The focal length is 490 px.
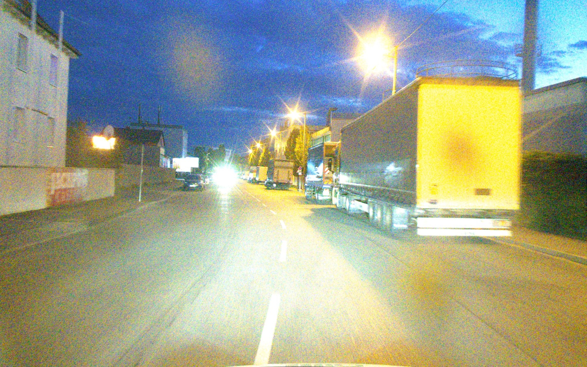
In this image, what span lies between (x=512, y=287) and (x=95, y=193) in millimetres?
21988

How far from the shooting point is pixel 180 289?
6.75 meters

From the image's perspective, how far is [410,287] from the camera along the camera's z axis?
7.08 metres

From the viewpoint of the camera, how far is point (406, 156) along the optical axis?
1320 cm

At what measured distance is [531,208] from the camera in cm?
1555

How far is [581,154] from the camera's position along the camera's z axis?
1483 cm

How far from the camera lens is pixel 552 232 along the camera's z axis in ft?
45.8

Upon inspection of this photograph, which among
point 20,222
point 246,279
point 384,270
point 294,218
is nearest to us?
point 246,279

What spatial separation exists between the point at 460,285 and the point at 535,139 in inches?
462

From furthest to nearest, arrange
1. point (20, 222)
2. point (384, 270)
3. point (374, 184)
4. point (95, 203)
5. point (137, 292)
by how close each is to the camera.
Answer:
point (95, 203) → point (374, 184) → point (20, 222) → point (384, 270) → point (137, 292)

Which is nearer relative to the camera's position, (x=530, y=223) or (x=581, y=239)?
(x=581, y=239)

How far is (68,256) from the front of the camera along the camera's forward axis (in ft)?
31.3

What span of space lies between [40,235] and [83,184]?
35.2ft

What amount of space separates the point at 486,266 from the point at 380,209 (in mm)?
7768

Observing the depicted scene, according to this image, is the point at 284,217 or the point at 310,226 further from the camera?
the point at 284,217

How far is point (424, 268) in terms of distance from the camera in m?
8.74

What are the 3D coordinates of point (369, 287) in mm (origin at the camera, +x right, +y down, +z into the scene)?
(1021, 1470, 7098)

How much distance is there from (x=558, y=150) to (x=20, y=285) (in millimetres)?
15416

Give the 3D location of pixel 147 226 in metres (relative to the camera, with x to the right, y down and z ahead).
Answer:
(-4.71, 1.36, 15.42)

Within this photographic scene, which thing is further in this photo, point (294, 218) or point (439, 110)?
point (294, 218)

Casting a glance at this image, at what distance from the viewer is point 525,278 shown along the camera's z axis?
26.2 ft

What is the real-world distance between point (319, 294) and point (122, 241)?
22.9ft

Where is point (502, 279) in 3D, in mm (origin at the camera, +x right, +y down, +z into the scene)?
(3257, 1500, 7876)
